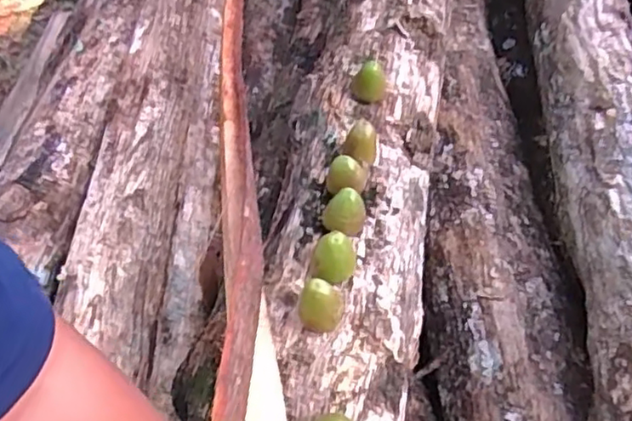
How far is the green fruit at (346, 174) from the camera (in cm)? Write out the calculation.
Endpoints: (326, 175), (368, 175)
Physical span: about 4.6 cm
Apparent span = 368 - 326 = 42 px
Focal length: about 630 px
Distance from the camera = focal length * physical span / apparent span = 630 * 4.6 / 42 = 69.0 cm
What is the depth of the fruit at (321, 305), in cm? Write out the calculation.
Endpoints: (320, 278), (320, 333)
Physical span: about 5.3 cm
Apparent span = 333 - 278 = 55 px
Distance from the camera = focal length * physical span / apparent span = 630 * 5.3 / 55 = 60.7 cm
